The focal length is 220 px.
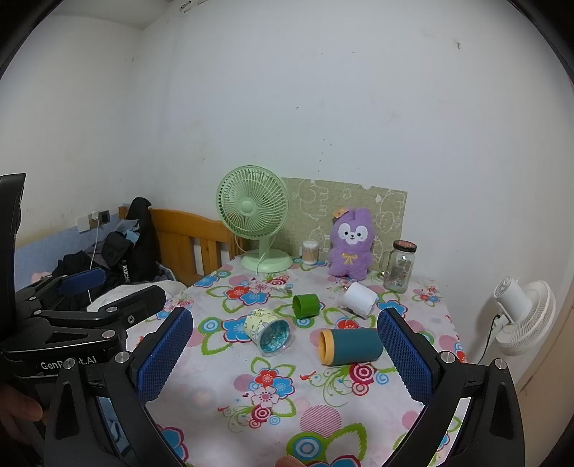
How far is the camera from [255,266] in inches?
27.54

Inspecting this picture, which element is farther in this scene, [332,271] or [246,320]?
[332,271]

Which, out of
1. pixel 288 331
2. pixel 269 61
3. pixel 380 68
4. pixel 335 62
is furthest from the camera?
pixel 269 61

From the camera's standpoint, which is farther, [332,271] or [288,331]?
[332,271]

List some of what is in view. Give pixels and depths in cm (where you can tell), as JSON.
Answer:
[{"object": "green cup", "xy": [305, 305], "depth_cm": 45.9}, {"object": "white cup", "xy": [358, 297], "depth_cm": 46.4}, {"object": "patterned clear cup", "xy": [267, 328]}]

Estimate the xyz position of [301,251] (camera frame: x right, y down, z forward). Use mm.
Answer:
(58, 19, 789)

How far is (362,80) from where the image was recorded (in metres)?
0.551

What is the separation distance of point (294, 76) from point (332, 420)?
36.74 inches

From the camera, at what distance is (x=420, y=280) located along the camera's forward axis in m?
0.647

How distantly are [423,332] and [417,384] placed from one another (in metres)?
0.453

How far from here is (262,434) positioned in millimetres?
215

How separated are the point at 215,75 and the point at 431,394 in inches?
42.68

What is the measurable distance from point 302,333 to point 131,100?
1.546m

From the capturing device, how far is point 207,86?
73.3 centimetres

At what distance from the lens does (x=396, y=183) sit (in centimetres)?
62.4

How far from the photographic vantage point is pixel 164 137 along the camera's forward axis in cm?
88.4

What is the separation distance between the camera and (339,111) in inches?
24.27

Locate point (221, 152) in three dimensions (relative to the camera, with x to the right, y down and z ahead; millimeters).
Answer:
(-255, -376, 804)
